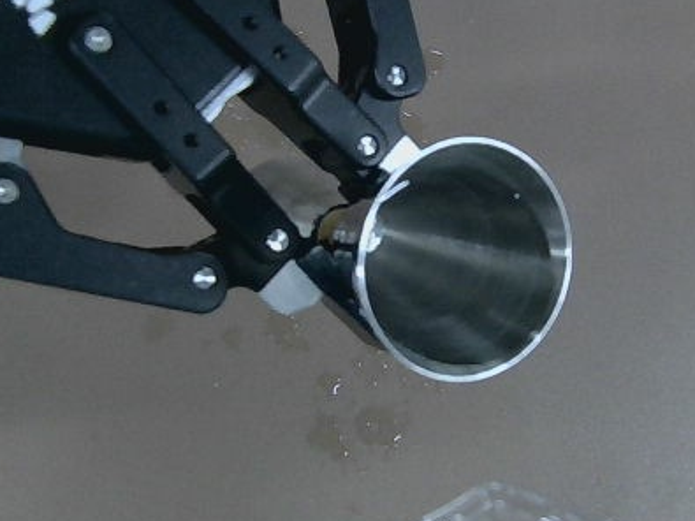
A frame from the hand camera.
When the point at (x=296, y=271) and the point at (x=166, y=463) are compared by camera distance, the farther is the point at (x=166, y=463).
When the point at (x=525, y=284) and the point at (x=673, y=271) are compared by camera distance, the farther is the point at (x=673, y=271).
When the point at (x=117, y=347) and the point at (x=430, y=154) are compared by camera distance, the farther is the point at (x=117, y=347).
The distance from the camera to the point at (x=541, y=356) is 421 mm.
